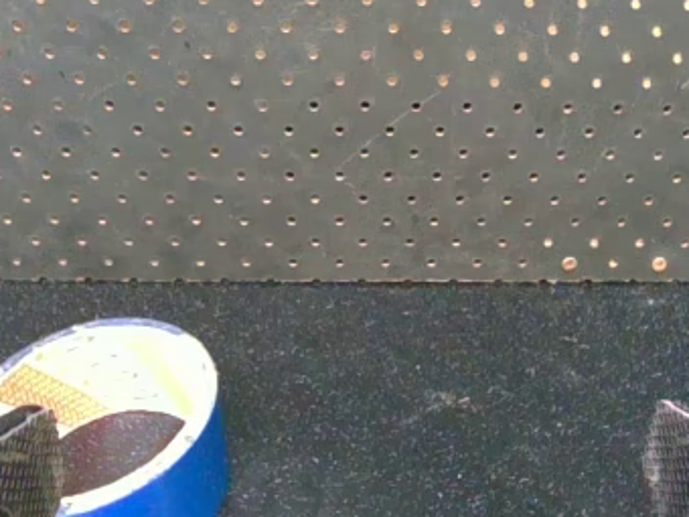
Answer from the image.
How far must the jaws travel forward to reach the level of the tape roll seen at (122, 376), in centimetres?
14.1 cm
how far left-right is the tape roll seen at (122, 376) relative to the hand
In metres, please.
0.102 m to the left
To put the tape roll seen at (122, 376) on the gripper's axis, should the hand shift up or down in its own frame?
down
